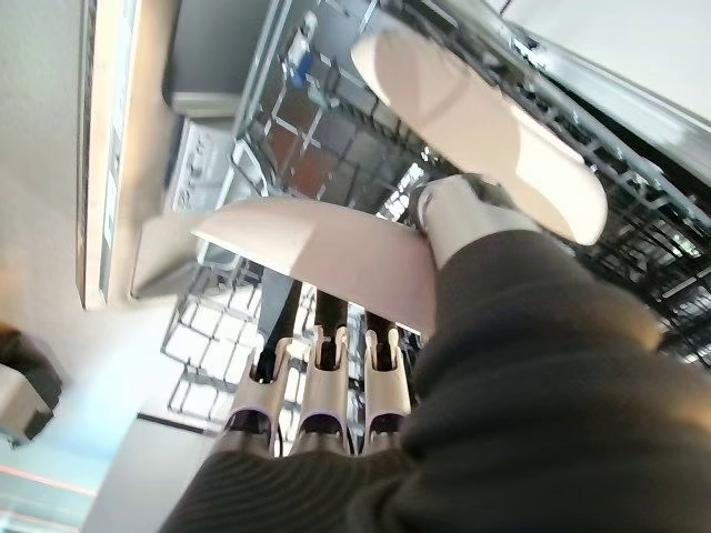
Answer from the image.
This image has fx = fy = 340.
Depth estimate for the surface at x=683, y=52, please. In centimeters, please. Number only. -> 26.0
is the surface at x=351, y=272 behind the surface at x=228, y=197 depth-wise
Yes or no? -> No
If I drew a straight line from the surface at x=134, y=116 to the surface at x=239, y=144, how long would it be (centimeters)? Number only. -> 9.2
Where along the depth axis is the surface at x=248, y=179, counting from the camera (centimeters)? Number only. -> 32.7
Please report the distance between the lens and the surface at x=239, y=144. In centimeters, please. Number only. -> 31.3
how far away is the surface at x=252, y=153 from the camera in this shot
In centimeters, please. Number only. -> 31.4
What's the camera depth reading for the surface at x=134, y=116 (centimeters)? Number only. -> 30.3
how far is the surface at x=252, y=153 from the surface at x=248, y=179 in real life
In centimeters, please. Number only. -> 2.5
